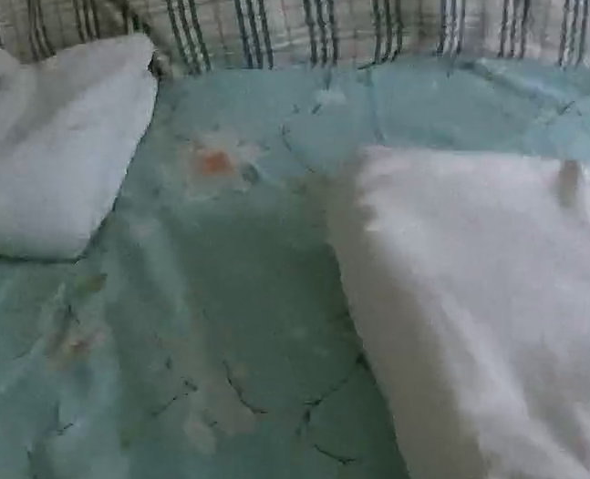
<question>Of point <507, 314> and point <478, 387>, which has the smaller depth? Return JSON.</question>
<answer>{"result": "point <478, 387>"}</answer>
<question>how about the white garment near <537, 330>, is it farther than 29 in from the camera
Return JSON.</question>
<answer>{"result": false}</answer>
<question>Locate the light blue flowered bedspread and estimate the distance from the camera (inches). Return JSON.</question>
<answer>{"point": [230, 429], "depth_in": 12.8}</answer>
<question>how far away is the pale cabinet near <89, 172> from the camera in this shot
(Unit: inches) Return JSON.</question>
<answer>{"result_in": null}</answer>
